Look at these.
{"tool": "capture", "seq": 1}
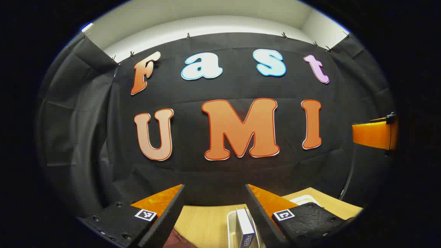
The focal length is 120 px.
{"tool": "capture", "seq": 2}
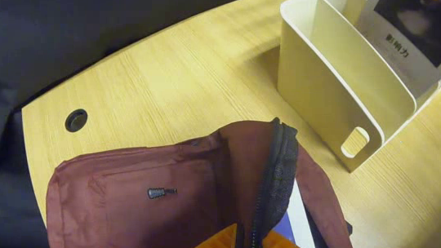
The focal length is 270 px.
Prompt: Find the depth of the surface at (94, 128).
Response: 47.5 centimeters.

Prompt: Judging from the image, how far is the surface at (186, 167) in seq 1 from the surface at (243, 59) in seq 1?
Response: 76.7 centimeters.

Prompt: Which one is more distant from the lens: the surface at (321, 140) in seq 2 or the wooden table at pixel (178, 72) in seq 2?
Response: The wooden table at pixel (178, 72) in seq 2.

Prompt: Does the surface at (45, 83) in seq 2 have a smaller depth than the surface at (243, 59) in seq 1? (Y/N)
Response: Y.

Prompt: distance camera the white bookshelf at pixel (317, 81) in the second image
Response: 33.7 centimeters.

